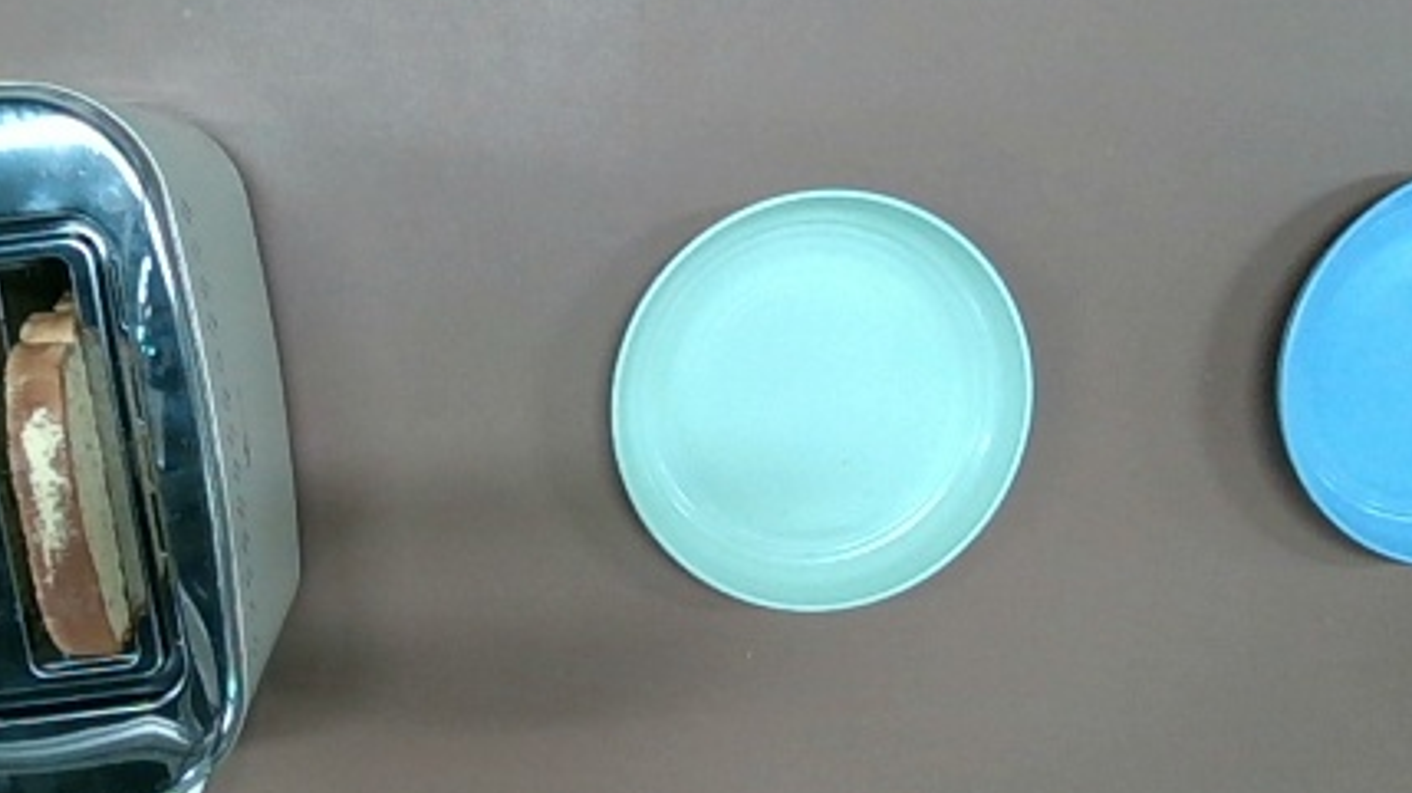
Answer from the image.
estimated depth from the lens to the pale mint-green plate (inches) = 24
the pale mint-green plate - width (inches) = 8
